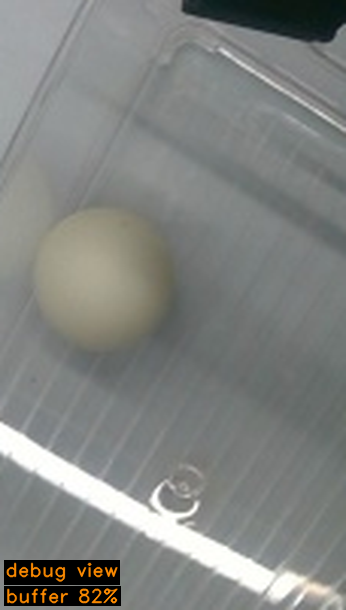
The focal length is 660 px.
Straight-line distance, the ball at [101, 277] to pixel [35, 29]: 83 millimeters.
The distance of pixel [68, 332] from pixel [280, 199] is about 81 millimeters.
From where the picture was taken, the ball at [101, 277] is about 197 millimeters away.
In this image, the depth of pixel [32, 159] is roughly 222 millimeters.
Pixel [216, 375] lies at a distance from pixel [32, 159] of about 93 millimeters.
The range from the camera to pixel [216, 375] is 227 millimeters.
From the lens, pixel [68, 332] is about 205 millimeters away.
